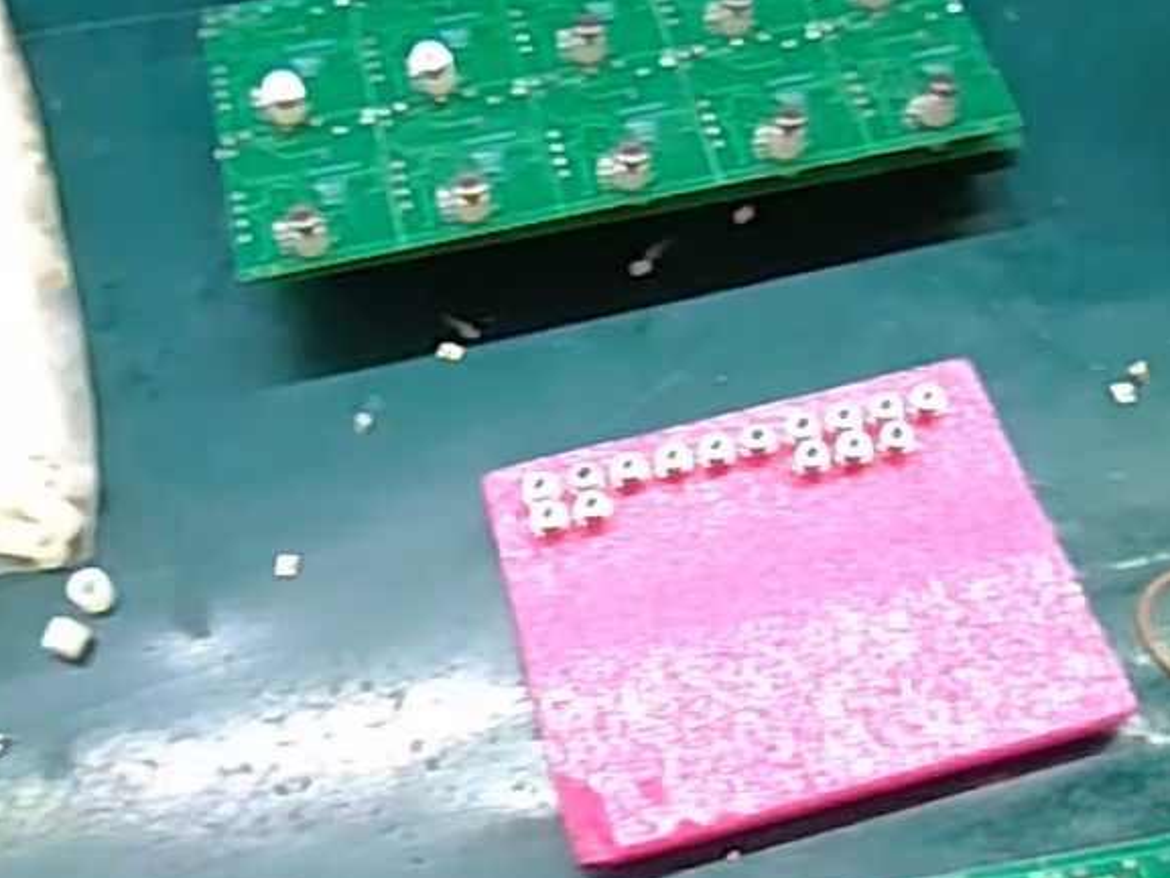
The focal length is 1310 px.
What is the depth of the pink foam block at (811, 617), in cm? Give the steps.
Opposite edges: (523, 675), (1059, 543)
Actual size ≈ 14.2 cm
Size in the image = √((1059 − 523)² + (675 − 543)²) = 552 px
Distance from the camera = focal length × actual size / size in the image = 1310 × 14.2 / 552 = 33.7 cm
